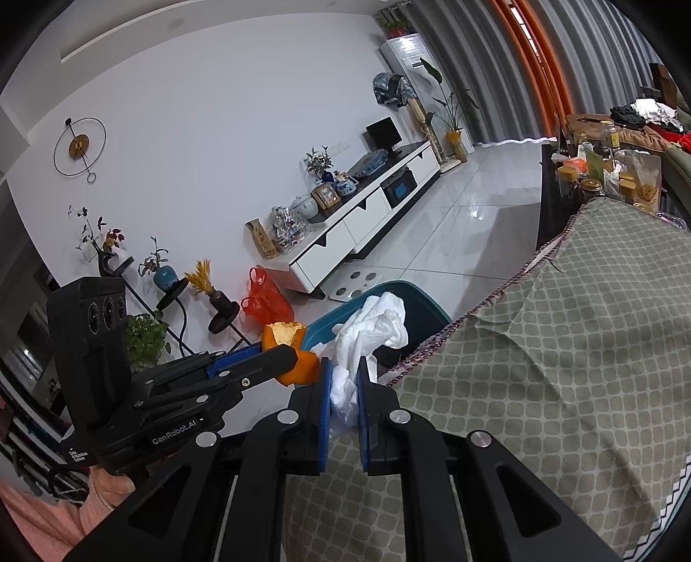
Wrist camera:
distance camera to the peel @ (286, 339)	18.4 cm
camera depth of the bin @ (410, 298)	35.2 cm
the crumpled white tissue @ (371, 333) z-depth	12.7 cm
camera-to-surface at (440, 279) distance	133.5 cm
